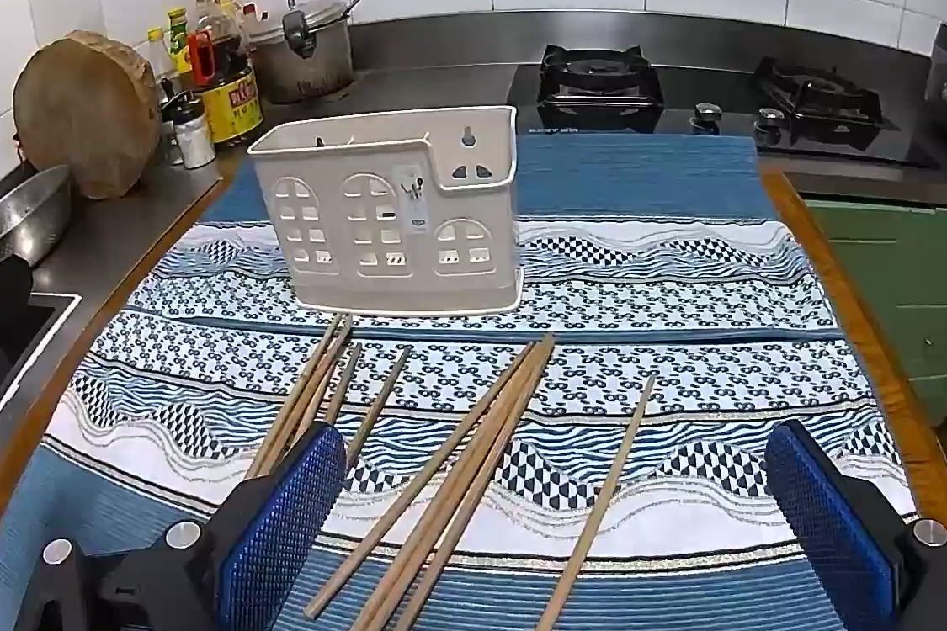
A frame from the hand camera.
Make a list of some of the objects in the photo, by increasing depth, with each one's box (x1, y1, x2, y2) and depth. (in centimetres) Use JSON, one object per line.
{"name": "wooden chopstick", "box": [261, 316, 353, 474], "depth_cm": 30.9}
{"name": "beige plastic basket", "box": [248, 106, 522, 316], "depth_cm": 33.9}
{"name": "black gas stove", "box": [508, 45, 938, 168], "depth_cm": 82.6}

